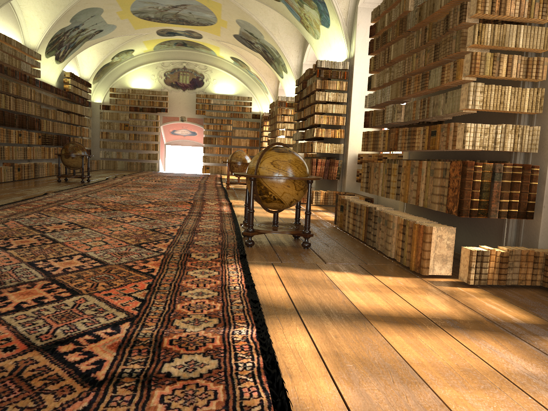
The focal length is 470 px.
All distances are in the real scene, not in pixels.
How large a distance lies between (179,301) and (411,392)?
201cm

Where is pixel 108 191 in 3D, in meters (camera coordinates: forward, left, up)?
(13.63, 4.74, 0.68)

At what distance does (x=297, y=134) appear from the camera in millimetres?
15387

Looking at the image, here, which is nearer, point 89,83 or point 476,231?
point 476,231

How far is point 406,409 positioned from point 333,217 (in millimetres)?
7954

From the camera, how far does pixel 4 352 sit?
9.03 feet

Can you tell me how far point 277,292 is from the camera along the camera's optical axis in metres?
4.34

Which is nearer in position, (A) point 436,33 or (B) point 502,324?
(B) point 502,324

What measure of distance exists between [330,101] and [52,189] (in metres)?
8.23

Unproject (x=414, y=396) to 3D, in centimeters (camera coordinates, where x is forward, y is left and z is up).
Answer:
(253, -75, -97)

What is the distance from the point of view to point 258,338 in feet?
10.4

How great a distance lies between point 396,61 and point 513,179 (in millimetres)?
3084

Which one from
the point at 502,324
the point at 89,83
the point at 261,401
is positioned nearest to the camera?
the point at 261,401

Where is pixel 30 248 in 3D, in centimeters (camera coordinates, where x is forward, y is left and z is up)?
(555, 285, -39)

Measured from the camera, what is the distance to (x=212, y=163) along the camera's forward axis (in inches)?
1180

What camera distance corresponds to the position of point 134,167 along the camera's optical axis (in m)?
28.2

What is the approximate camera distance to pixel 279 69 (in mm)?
22493

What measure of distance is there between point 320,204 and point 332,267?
7181mm

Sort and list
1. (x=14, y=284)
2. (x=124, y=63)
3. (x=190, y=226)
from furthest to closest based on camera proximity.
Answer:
(x=124, y=63) > (x=190, y=226) > (x=14, y=284)

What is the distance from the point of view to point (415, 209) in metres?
8.25

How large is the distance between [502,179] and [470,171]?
1.27 ft

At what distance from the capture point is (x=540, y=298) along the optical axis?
15.0 feet
